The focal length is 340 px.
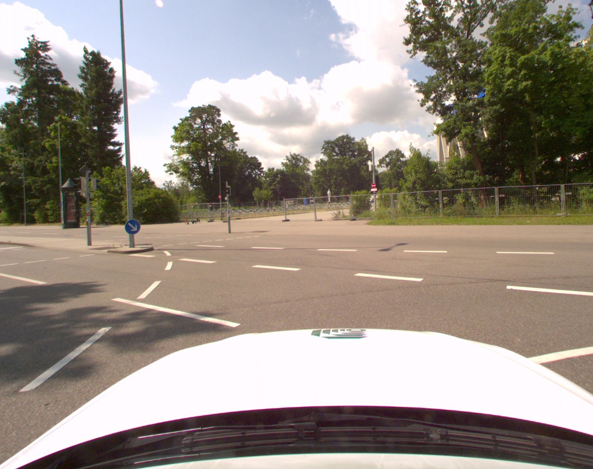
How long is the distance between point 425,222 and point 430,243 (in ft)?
30.0

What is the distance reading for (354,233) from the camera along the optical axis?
17.8 m

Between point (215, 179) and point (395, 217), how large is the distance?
162 ft

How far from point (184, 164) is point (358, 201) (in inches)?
1720

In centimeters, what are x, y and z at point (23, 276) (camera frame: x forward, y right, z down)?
(949, -679, 97)

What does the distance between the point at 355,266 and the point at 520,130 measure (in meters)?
25.3

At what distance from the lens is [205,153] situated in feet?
216

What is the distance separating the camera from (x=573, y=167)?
24.6 meters

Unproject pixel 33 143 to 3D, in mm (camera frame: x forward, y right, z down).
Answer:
(55144, -39497, -13888)

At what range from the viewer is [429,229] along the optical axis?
16998 millimetres

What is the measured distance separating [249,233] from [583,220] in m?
18.7

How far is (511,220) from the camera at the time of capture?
17829 millimetres

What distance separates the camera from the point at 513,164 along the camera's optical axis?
23.8 metres

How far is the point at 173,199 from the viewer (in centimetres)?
4028

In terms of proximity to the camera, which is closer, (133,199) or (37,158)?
(133,199)

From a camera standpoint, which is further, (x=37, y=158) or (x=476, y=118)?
(x=37, y=158)

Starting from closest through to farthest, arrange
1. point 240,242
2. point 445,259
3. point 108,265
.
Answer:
point 445,259 → point 108,265 → point 240,242

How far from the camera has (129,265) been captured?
10.3m

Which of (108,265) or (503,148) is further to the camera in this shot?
(503,148)

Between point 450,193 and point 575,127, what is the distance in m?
8.27

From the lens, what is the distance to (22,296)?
710 centimetres

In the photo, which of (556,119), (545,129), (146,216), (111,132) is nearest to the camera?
(556,119)

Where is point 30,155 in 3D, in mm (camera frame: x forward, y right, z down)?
(54921, -39722, -12155)
